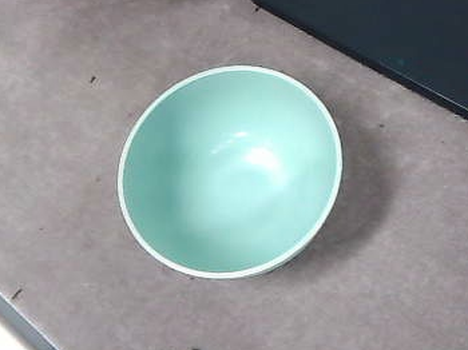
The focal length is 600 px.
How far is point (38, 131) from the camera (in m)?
0.428
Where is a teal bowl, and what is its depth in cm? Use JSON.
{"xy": [231, 170], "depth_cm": 37.0}
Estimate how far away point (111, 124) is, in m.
0.412
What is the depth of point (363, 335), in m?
0.325
